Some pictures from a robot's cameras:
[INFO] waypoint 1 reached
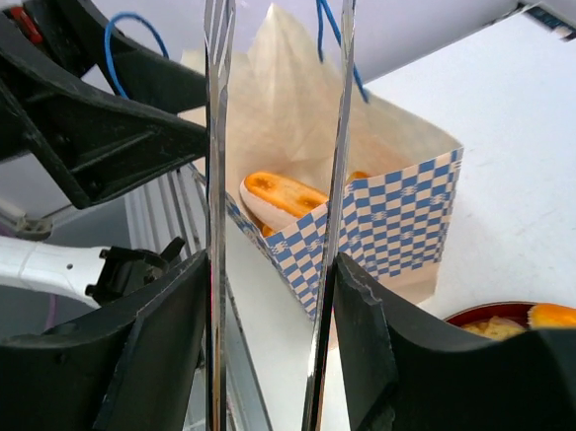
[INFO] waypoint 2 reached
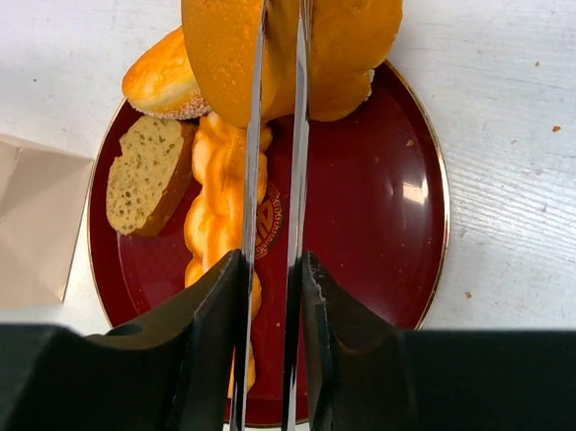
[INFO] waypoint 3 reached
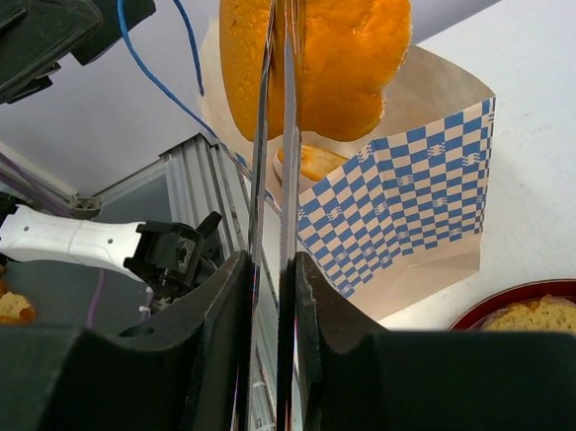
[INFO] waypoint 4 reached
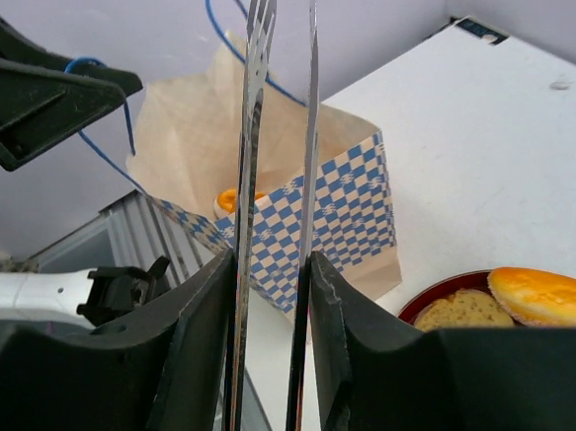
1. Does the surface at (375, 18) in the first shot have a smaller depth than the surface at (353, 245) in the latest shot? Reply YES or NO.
NO
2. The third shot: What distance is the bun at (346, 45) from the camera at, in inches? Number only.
7.2
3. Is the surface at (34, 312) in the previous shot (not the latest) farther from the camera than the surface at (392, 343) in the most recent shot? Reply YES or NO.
YES
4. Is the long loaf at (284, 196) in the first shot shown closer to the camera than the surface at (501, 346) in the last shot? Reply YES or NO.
NO
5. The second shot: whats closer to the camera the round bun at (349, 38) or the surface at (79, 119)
round bun at (349, 38)
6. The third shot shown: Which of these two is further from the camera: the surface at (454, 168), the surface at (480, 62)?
surface at (480, 62)
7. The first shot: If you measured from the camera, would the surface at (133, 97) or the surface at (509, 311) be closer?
surface at (133, 97)
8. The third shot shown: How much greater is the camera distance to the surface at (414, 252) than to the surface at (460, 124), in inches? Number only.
5.4
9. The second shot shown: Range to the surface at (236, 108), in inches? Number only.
8.7
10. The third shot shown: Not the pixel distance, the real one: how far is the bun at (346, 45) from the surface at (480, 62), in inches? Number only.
20.2
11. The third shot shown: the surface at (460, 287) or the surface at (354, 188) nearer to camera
surface at (354, 188)
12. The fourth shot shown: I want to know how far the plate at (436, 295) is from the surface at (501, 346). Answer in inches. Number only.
18.8
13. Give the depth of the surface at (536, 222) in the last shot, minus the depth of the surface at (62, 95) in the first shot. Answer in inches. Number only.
12.6
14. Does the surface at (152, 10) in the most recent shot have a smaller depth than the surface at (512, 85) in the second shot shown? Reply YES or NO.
NO
